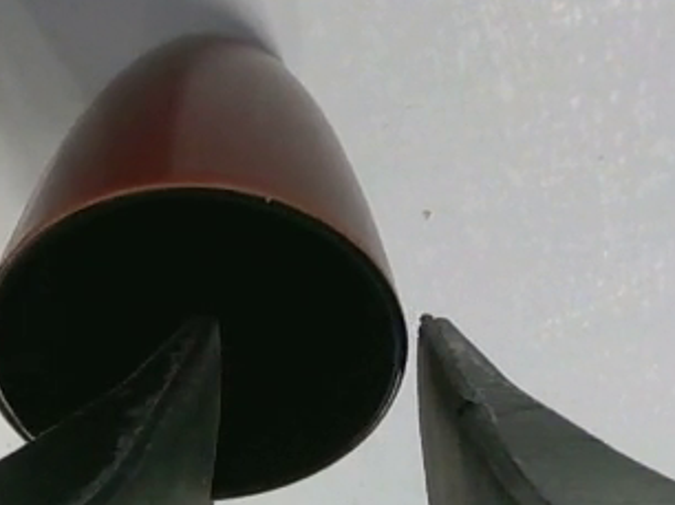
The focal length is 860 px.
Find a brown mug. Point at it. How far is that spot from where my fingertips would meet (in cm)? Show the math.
Where the fingertips would meet: at (318, 340), depth ≈ 14.9 cm
Brown mug: at (118, 270), depth ≈ 16.9 cm
Ahead = object depth − fingertip depth = 16.9 − 14.9 = 2.0 cm
Right of the fingertips ≈ -4.0 cm
Down from the fingertips ≈ -1.1 cm
Distance = √(ahead² + right² + down²) = √(2.0² + (-4.0)² + (-1.1)²) = 4.6 cm
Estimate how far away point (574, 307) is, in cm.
25.4
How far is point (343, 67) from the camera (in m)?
0.202
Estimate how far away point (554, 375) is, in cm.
27.0
